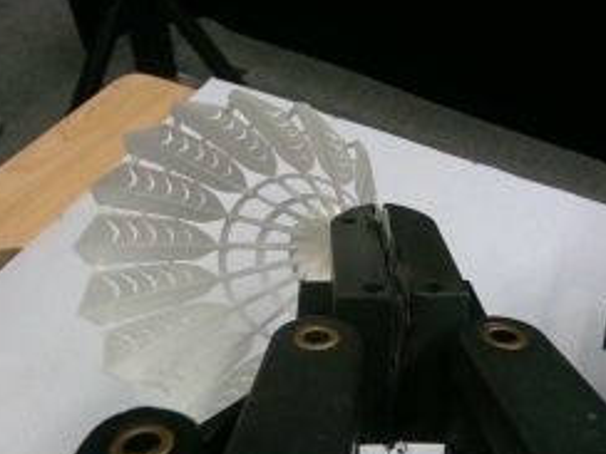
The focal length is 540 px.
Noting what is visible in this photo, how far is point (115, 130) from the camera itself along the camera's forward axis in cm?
48.1

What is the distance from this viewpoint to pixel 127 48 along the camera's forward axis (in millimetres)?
1747

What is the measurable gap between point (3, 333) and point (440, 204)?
305 millimetres

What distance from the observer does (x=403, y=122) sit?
55.75 inches

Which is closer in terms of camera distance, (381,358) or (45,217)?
(381,358)

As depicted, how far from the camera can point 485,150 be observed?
1368mm

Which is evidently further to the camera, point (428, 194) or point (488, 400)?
point (428, 194)

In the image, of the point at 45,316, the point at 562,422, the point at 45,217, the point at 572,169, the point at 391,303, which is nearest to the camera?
the point at 562,422

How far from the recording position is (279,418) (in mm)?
59

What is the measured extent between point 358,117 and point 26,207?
109.7 centimetres

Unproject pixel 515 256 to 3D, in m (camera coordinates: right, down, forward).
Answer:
(0.152, 0.021, 0.377)

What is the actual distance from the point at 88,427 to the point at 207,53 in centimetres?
126.9

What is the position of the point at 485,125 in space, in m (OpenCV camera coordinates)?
(0.493, -0.275, 1.433)

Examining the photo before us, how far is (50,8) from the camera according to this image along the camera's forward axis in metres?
1.861

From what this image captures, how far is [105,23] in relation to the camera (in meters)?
1.356

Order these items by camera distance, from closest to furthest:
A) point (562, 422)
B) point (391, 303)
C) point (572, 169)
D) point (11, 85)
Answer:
point (562, 422) < point (391, 303) < point (572, 169) < point (11, 85)

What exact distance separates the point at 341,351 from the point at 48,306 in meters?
0.314

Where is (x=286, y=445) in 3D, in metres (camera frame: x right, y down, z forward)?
(-0.002, 0.023, 0.055)

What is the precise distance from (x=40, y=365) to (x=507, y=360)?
30.6 centimetres

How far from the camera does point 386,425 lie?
0.082 metres

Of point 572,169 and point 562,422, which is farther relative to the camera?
point 572,169

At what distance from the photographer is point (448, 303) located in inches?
3.11

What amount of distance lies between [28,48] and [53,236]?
5.185ft
